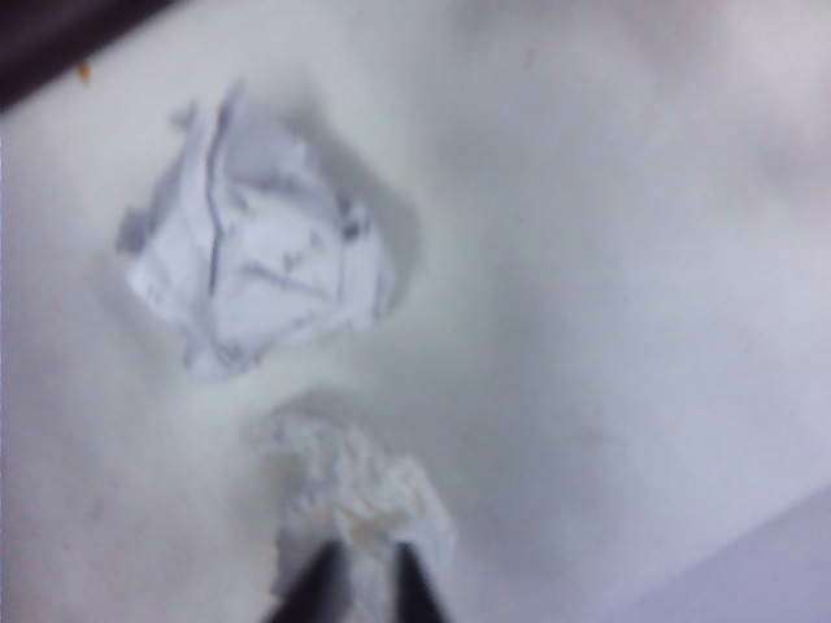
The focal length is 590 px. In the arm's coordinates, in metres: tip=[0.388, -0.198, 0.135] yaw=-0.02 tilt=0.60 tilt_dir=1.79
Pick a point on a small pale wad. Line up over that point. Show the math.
Small pale wad: pixel (372, 499)
Where the gripper would land: (410, 497)
Gap right in the image: about -0.008 m
Gap up in the image: about 0.000 m
Image right, in the arm's axes = (cos(yaw), sin(yaw)) = (cos(-0.02), sin(-0.02)) = (1.000, -0.020)
Image up, in the arm's axes = (-sin(yaw), cos(yaw)) = (0.020, 1.000)
Move = gap right * image right + gap up * image up = -0.008 * (1.000, -0.020) + 0.000 * (0.020, 1.000) = (-0.008, 0.000) m
Target = tip + move = (0.388, -0.198) + (-0.008, 0.000) = (0.380, -0.198) m
Distance to move = sqrt((-0.008)^2 + 0.000^2) = 0.008 m
Already lined up (within 0.02 m)? 0.008 < 0.02, so yes
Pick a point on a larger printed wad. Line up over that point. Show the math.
Larger printed wad: pixel (255, 268)
Where the gripper would land: (410, 497)
Gap right in the image: about -0.026 m
Gap up in the image: about 0.047 m
Image right, in the arm's axes = (cos(yaw), sin(yaw)) = (cos(-0.02), sin(-0.02)) = (1.000, -0.020)
Image up, in the arm's axes = (-sin(yaw), cos(yaw)) = (0.020, 1.000)
Move = gap right * image right + gap up * image up = -0.026 * (1.000, -0.020) + 0.047 * (0.020, 1.000) = (-0.025, 0.048) m
Target = tip + move = (0.388, -0.198) + (-0.025, 0.048) = (0.363, -0.150) m
Distance to move = sqrt((-0.025)^2 + 0.048^2) = 0.054 m
Already lined up (within 0.02 m)? 0.054 >= 0.02, so no
